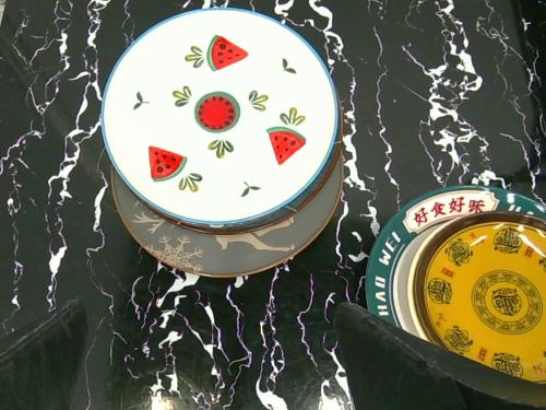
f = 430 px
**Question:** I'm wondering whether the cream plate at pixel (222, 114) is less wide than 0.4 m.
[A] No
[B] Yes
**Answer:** B

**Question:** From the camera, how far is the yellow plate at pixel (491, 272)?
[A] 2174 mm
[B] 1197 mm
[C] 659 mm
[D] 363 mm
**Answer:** D

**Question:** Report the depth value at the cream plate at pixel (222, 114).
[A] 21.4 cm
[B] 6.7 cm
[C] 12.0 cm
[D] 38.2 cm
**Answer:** D

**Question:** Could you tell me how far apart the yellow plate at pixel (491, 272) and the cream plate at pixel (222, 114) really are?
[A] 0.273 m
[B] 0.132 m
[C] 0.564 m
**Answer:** A

